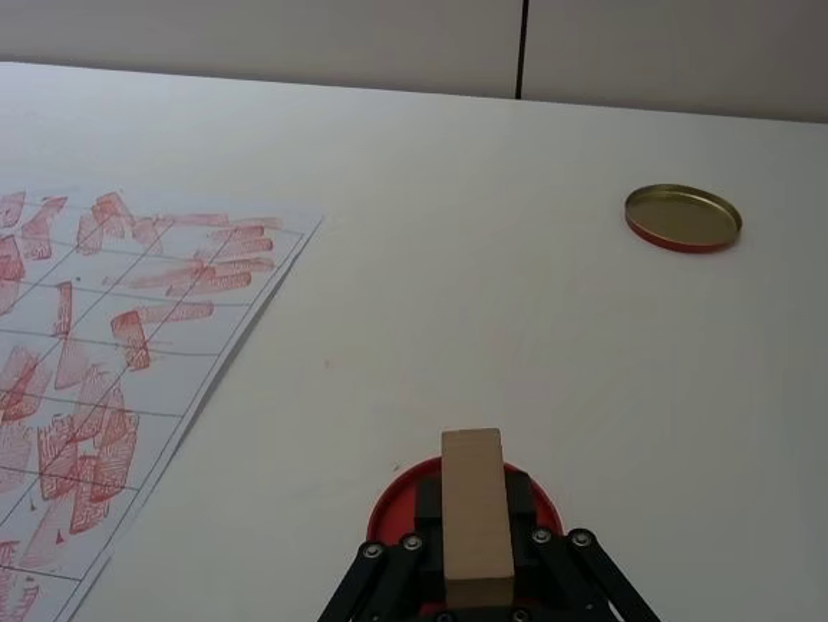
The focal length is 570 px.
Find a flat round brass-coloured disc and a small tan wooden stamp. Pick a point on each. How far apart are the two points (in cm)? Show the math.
Flat round brass-coloured disc: pixel (683, 216), depth ≈ 32.4 cm
Small tan wooden stamp: pixel (475, 481), depth ≈ 15.8 cm
Difference across the image ≈ 16.9 cm
Depth difference = 32.4 - 15.8 = 16.6 cm
Straight-line distance = √(difference across the image² + depth difference²) = √(16.9² + 16.6²) = 23.7 cm
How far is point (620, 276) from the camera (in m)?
0.290
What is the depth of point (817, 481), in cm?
20.7
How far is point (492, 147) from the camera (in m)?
0.389
